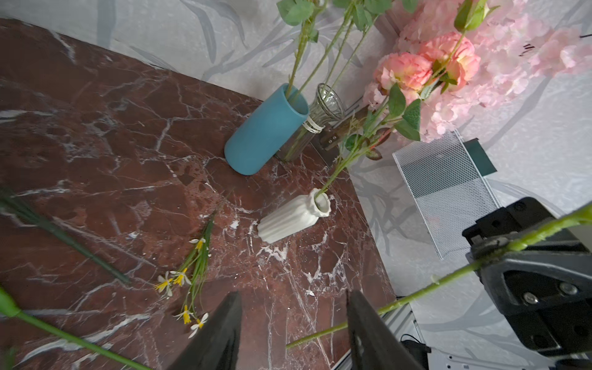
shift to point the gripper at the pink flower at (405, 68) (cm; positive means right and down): [+13.9, -9.2]
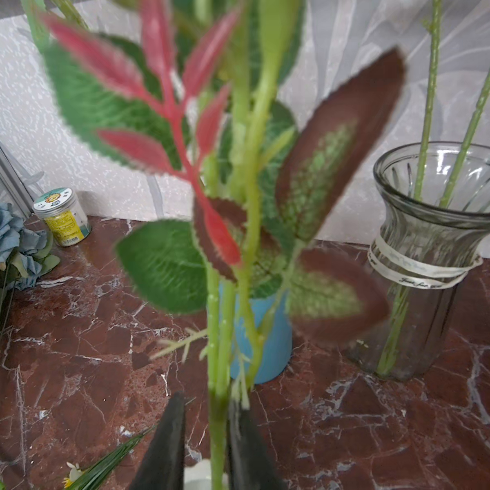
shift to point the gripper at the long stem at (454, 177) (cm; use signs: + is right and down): [+20.1, -3.5]
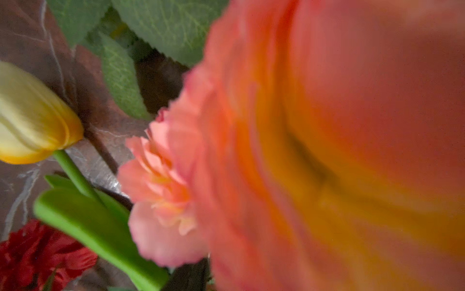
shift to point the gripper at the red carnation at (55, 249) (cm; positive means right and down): [-10.3, +0.6]
